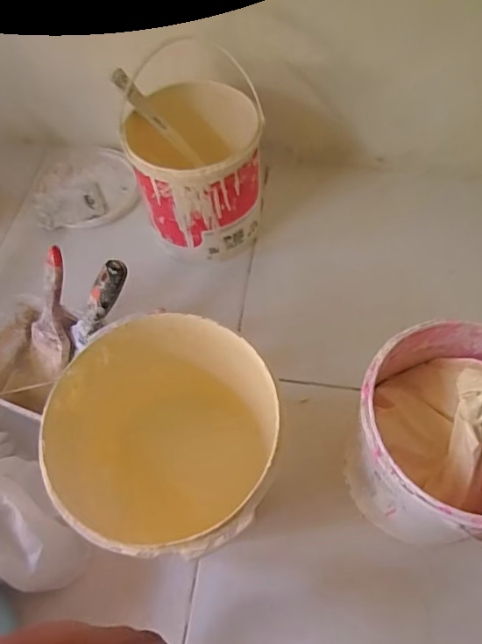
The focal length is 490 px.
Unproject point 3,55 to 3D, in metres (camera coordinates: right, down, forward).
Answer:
(-0.391, -0.437, 0.806)

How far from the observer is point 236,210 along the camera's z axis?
26.19 inches

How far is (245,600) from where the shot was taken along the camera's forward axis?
20.30 inches

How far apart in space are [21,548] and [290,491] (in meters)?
0.28

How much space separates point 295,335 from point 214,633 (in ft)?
1.32

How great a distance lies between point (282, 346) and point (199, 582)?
0.34 metres

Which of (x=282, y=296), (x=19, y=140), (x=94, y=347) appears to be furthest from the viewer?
(x=19, y=140)

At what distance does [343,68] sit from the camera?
27.97 inches

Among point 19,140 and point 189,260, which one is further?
point 19,140

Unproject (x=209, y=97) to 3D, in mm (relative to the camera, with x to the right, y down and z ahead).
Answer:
(-44, -314, 688)

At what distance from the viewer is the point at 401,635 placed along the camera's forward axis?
49.6 centimetres

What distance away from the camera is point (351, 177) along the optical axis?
2.611ft

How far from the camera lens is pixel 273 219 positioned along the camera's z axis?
776mm

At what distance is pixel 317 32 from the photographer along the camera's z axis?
26.82 inches

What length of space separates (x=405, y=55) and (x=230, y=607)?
72.3cm

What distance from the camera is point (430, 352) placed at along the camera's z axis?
1.676 ft

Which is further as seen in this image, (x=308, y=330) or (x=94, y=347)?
(x=308, y=330)

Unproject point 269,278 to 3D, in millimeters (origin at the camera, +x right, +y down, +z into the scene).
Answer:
(44, -68, 765)

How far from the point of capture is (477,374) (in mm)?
402

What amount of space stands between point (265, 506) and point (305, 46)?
619 mm

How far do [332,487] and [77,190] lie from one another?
0.61 meters

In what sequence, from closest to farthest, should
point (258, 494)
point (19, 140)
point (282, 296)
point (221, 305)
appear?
point (258, 494)
point (221, 305)
point (282, 296)
point (19, 140)

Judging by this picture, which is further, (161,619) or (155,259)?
(155,259)
